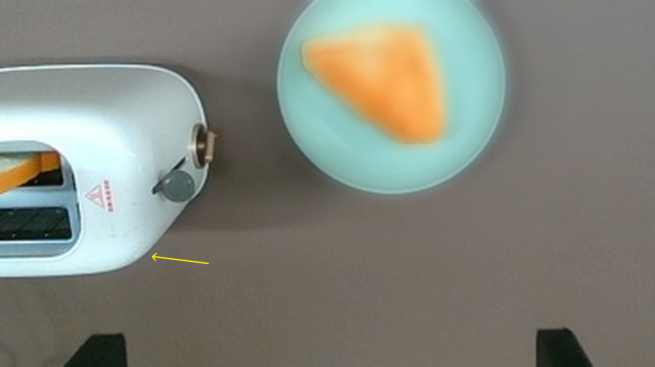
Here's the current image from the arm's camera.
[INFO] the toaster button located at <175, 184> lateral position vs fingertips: left 14.2 cm
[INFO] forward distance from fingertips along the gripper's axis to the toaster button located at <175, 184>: 34.3 cm
